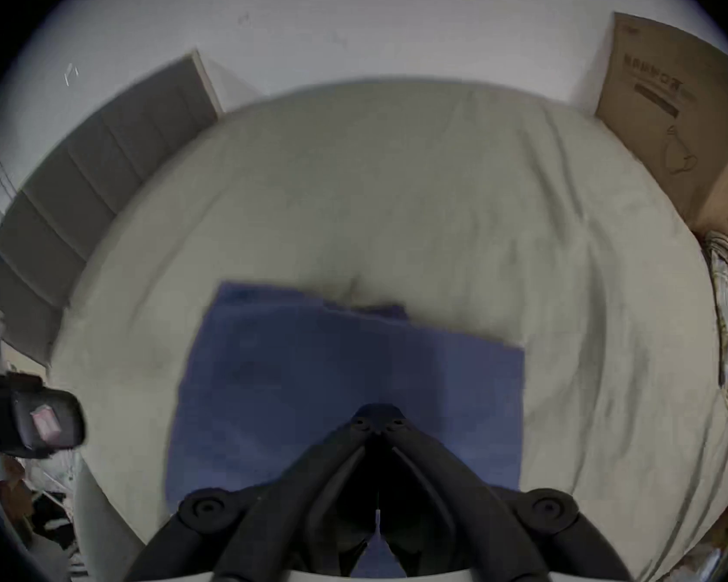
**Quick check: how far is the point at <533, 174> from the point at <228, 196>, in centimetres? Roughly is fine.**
Around 39 cm.

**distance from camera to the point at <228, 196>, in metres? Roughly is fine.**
Roughly 0.29 m.

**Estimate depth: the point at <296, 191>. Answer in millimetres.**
Around 260 mm.

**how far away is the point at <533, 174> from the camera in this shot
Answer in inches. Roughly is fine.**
The depth is 9 in.

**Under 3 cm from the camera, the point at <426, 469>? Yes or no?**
No

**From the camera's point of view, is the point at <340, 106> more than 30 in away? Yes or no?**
No

